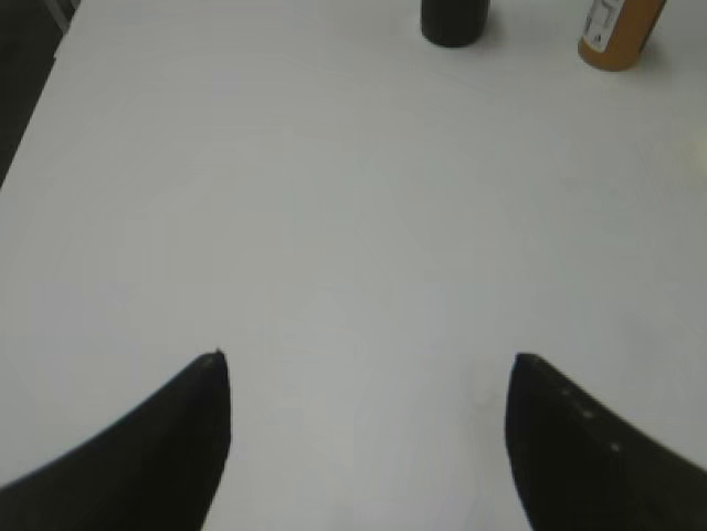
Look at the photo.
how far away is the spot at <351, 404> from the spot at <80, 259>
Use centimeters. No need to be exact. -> 23
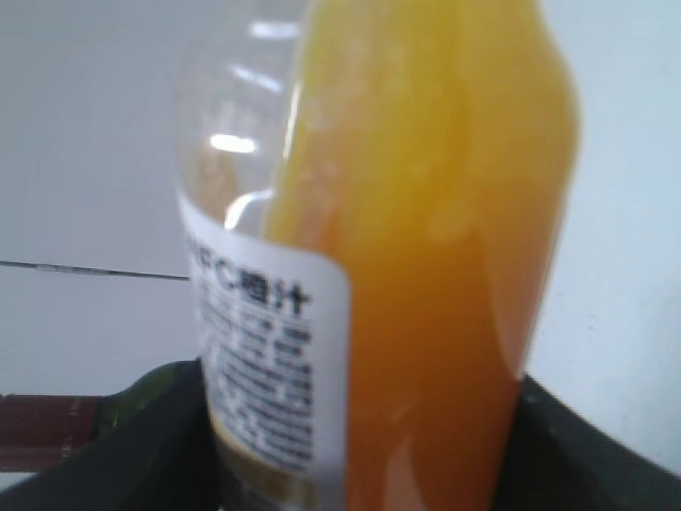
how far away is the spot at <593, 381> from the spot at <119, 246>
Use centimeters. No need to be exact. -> 32
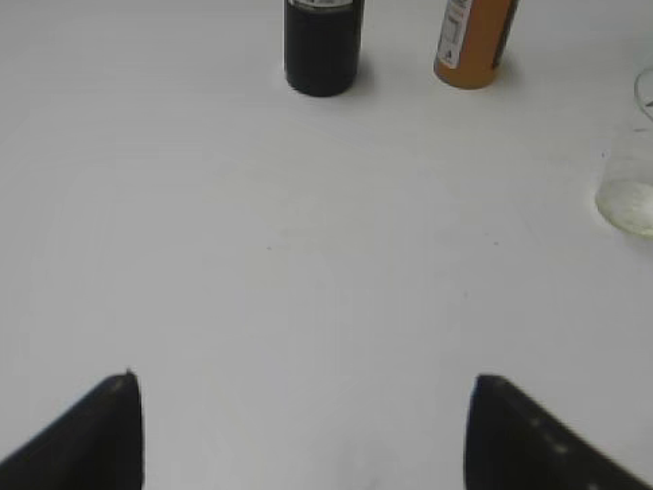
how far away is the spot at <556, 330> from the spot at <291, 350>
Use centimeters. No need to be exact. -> 15
